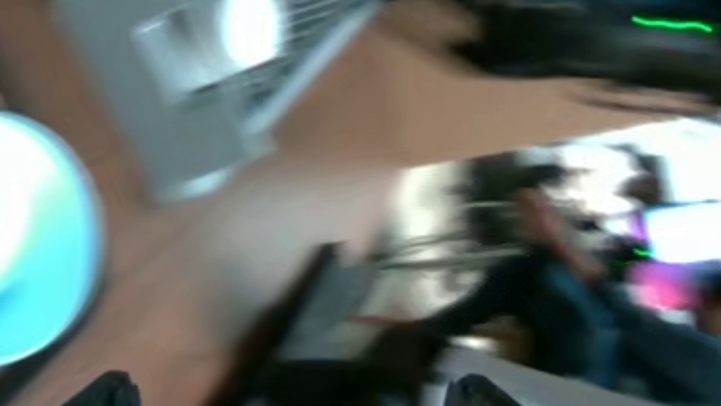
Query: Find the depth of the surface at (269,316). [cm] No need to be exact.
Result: Its depth is about 57 centimetres.
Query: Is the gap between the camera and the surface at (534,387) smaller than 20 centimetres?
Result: No.
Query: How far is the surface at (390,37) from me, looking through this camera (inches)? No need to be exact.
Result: 37 inches from the camera.
